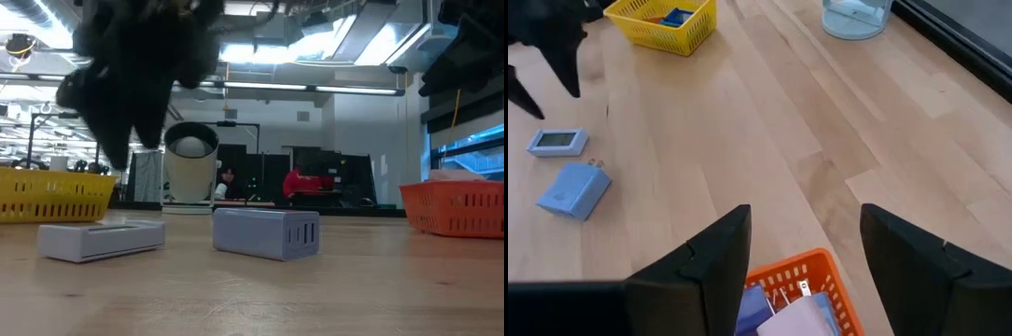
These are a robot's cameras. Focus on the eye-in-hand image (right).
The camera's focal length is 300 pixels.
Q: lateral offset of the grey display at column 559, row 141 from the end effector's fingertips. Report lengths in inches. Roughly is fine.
left by 12 inches
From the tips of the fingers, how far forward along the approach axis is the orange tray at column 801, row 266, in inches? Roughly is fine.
4 inches
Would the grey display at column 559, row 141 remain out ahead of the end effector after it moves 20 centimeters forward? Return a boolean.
true
